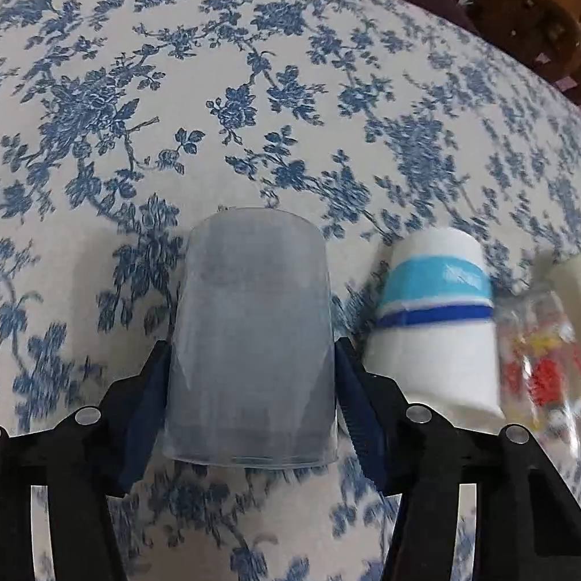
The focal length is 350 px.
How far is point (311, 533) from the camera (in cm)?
13.2
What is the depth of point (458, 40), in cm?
34.0
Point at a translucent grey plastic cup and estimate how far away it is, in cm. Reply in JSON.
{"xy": [251, 339], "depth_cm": 9.8}
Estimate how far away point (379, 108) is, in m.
0.240
